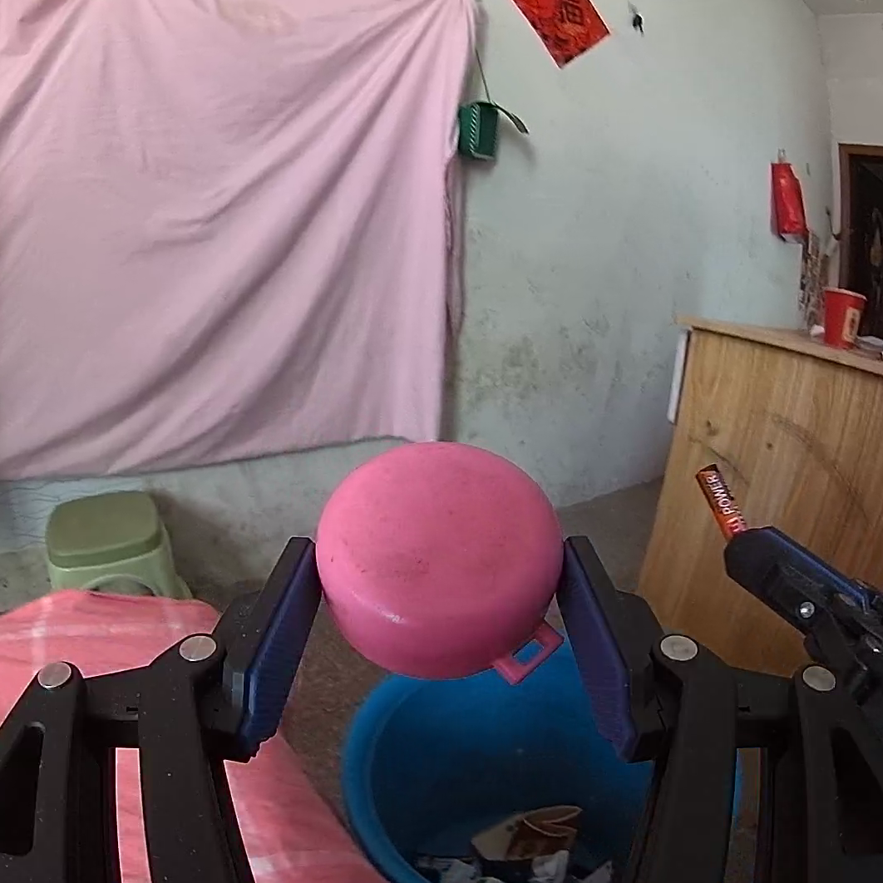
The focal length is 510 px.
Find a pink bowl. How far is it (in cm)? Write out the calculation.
Pixel: (436, 560)
Endpoints: (315, 558), (561, 566)
Size in the image = √((561 - 315)² + (566 - 558)²) = 246 px
Actual size ≈ 4.8 cm
Depth = focal length × actual size / size in the image = 510 × 4.8 / 246 = 10.0 cm
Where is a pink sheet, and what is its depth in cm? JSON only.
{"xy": [132, 207], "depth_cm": 76.3}
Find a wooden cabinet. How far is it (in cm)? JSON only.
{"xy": [806, 473], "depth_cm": 46.6}
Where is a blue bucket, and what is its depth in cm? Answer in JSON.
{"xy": [386, 781], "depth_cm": 29.0}
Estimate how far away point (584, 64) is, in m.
1.188
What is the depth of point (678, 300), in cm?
164.8
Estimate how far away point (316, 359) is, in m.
1.035
